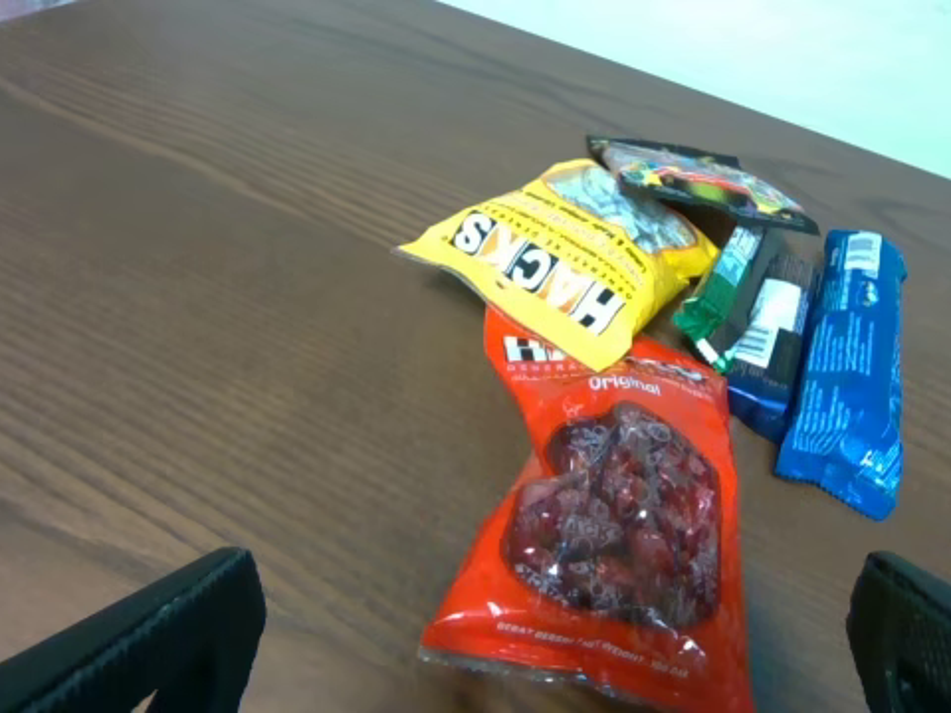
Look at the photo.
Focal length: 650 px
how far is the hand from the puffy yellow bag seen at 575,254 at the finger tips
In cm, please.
Close to 20.9 cm.
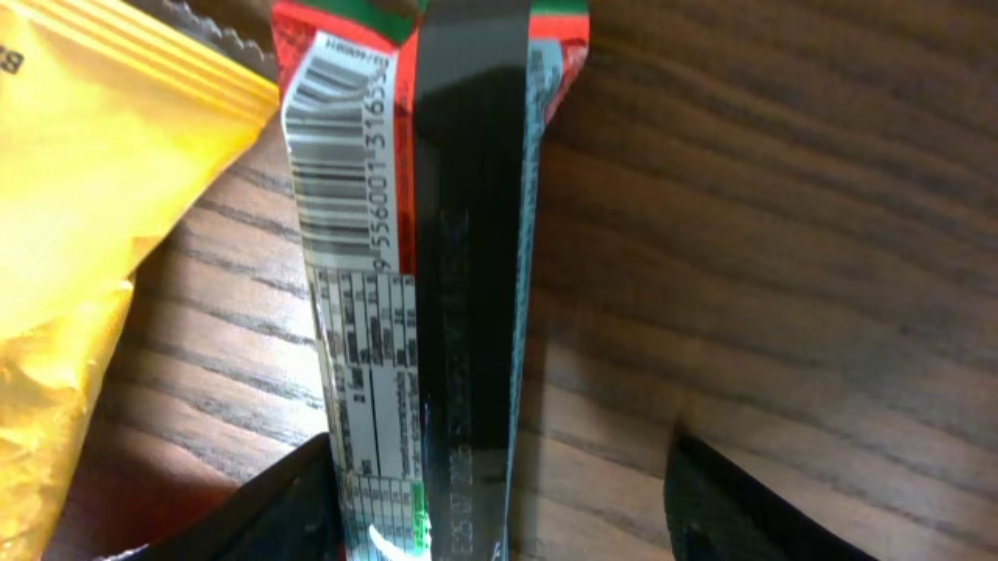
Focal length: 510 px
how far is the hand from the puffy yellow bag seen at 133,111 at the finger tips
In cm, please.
Close to 7.8 cm.
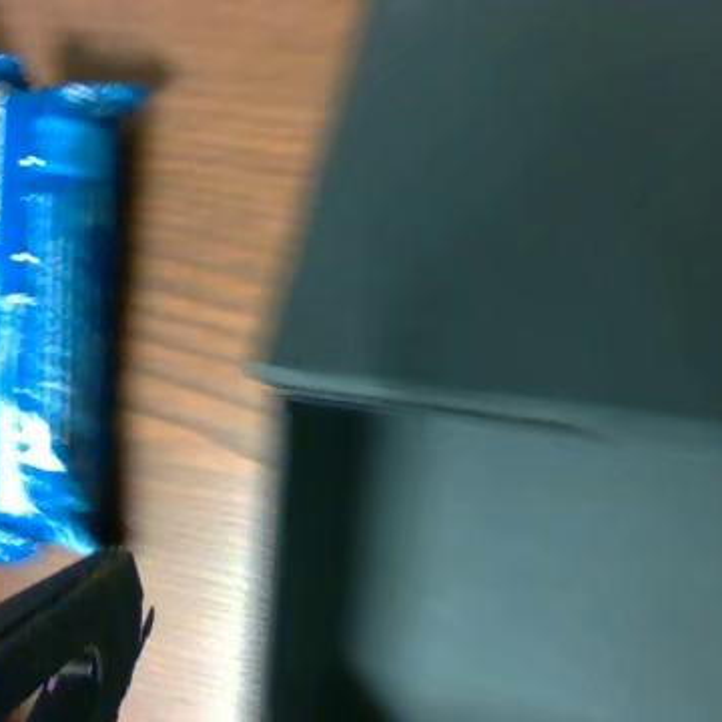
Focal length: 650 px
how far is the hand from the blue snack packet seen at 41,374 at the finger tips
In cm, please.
Close to 17.8 cm.
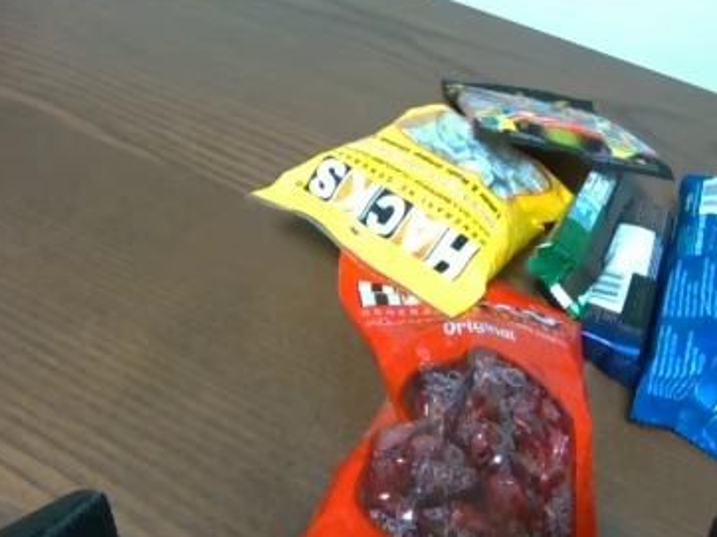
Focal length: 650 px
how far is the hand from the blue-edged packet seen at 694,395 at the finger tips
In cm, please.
Close to 21.8 cm.
